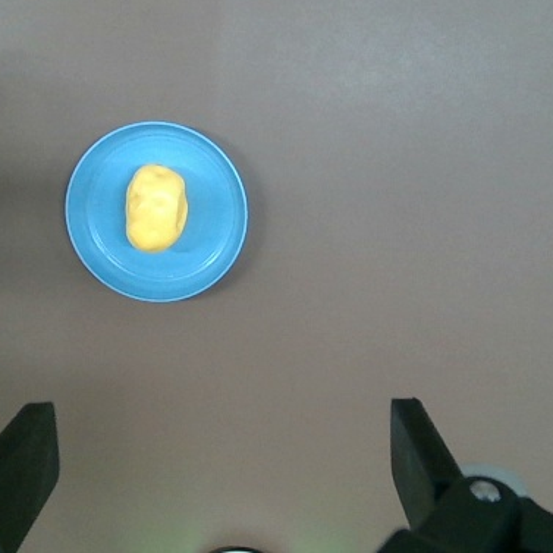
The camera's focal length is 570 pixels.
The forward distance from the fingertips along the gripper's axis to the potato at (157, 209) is 16.9 in.
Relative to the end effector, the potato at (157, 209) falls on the left.
